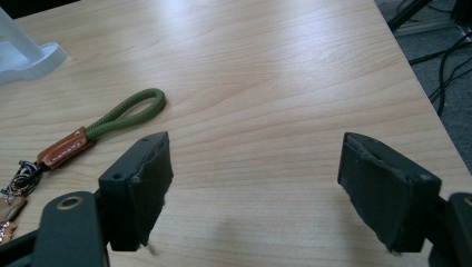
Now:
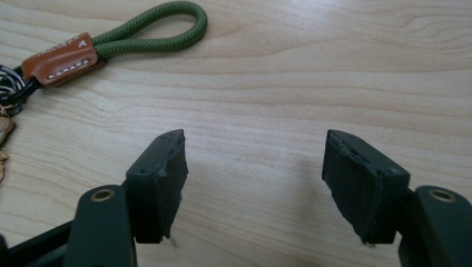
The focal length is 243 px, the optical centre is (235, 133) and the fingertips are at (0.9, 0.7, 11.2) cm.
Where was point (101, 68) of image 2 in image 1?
[91, 147]
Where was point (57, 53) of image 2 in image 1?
[60, 143]
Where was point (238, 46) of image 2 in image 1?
[188, 107]
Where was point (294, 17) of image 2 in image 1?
[230, 77]
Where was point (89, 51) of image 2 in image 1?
[81, 136]
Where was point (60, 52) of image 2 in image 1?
[62, 142]
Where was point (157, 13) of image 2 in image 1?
[130, 101]
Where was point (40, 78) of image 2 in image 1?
[47, 162]
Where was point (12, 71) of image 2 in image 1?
[32, 164]
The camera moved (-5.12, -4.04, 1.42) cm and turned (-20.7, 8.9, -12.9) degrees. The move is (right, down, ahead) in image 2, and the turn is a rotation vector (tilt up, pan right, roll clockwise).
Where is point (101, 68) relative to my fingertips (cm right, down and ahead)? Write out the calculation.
Match in image 1: (91, 147)
Lens distortion: small
With the camera's turn undone = (91, 147) rotated by (20.7, -8.9, 12.9) degrees = (32, 8)
Shift in x = 32 - 101 = -69 px
Pixels from centre = 32 - 235 = -203 px
Depth = (focal length · move right - pixels from centre · move ahead) / shift = (243 · (-5.12) - (-203) · 1.42) / (-69) = (-1244.16 - (-288.26)) / (-69) = -955.9 / (-69) = 13.9 cm
Right of the camera = (x - centre x) · depth / focal length = (101 - 235) · 13.9 / 243 = -7.7 cm
Down from the camera = (y - centre y) · depth / focal length = (68 - 133) · 13.9 / 243 = -3.7 cm
Offset = (right, down, depth) - fingertips = (-7.7, -3.7, 13.9) - (0.9, 0.7, 11.2) = (-8.6, -4.4, 2.7) cm
Between the fingers? no
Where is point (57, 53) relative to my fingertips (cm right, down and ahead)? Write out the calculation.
Match in image 1: (60, 143)
Lens distortion: small
With the camera's turn undone = (60, 143) rotated by (20.7, -8.9, 12.9) degrees = (-12, -8)
Shift in x = -12 - 57 = -69 px
Pixels from centre = -12 - 235 = -247 px
Depth = (focal length · move right - pixels from centre · move ahead) / shift = (243 · (-5.12) - (-247) · 1.42) / (-69) = (-1244.16 - (-350.74)) / (-69) = -893.42 / (-69) = 12.9 cm
Right of the camera ≈ -9.6 cm
Down from the camera ≈ -4.3 cm
Offset = (right, down, depth) - fingertips = (-9.6, -4.3, 12.9) - (0.9, 0.7, 11.2) = (-10.5, -5.0, 1.7) cm
Between the fingers? no
